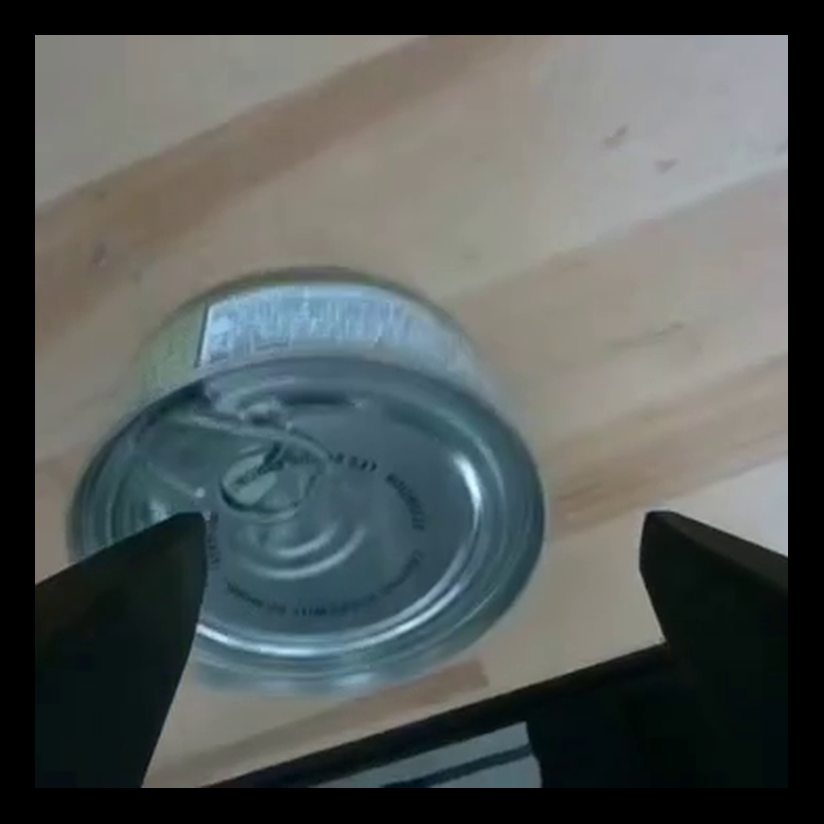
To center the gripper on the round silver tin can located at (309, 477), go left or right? left
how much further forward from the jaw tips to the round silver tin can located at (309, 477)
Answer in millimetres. 13
